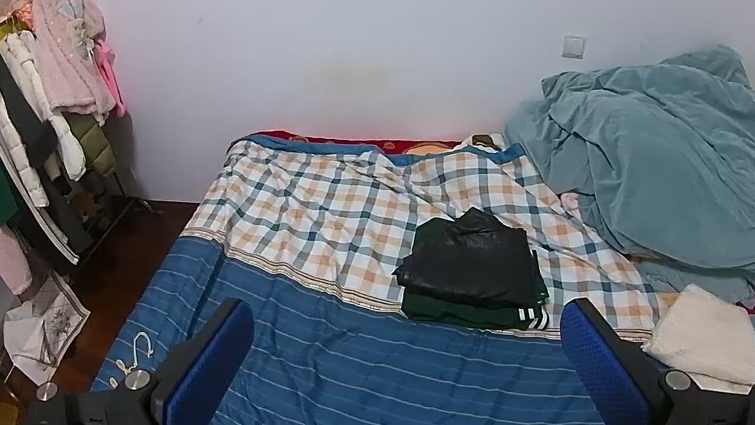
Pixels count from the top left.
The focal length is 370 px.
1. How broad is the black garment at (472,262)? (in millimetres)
265 millimetres.
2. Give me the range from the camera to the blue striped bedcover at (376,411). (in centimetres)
60.2 centimetres.
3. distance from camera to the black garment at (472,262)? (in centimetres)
79.1 centimetres.
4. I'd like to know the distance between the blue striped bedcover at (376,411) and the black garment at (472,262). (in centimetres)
37.3 centimetres.
